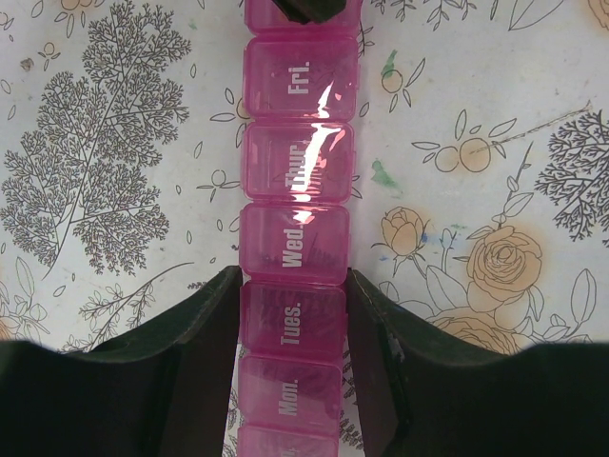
distance, fingertips to the pink pill organiser at (295, 162) - 4.7cm
